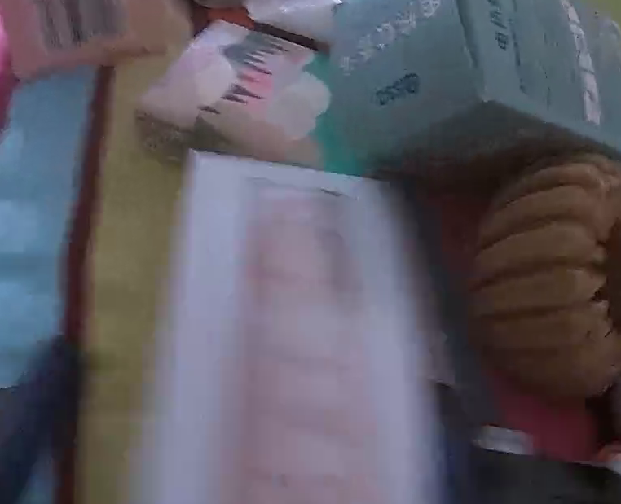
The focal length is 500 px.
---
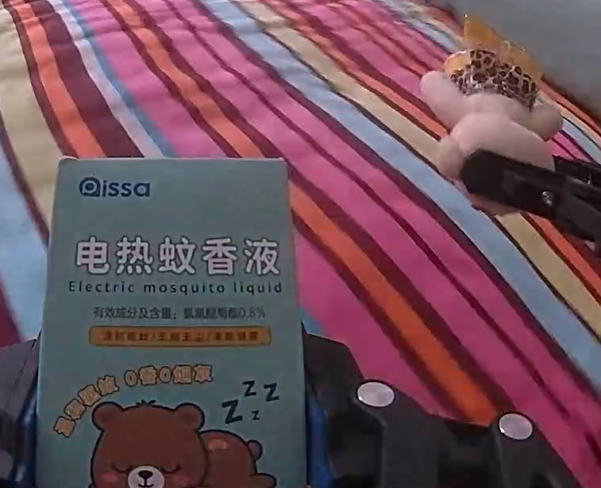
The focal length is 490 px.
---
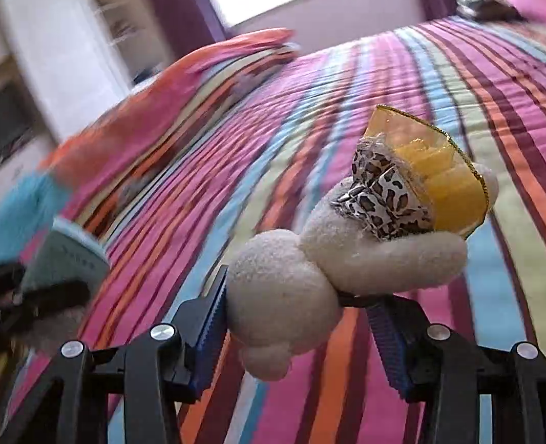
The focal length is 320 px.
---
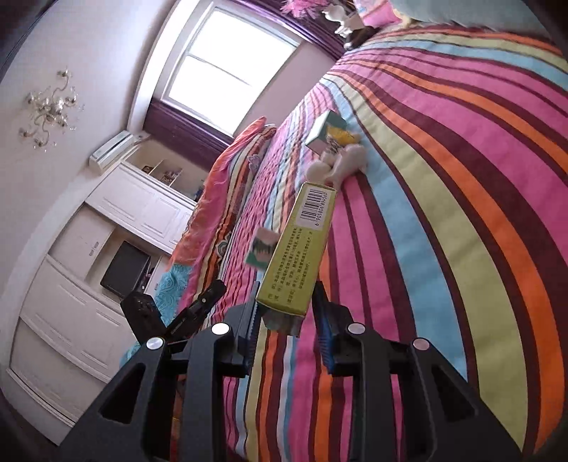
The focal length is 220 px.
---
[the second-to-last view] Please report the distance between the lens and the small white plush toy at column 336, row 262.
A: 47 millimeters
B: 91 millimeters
B
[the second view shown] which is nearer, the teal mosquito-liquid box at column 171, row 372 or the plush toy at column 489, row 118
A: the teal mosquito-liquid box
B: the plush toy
A
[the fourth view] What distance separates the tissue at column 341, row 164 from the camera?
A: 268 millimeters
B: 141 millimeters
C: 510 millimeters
A
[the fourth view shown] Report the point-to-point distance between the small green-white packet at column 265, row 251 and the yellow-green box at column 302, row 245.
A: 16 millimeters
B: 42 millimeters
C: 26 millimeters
B
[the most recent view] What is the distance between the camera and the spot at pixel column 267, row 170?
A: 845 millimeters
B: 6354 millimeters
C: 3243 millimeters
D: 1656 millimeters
A
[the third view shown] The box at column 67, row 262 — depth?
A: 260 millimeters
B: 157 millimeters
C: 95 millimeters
B
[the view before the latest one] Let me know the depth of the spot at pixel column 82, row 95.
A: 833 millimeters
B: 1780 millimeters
B
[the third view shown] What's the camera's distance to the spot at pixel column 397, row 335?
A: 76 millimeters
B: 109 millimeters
A
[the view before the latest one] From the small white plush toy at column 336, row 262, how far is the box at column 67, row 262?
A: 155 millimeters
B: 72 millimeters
A
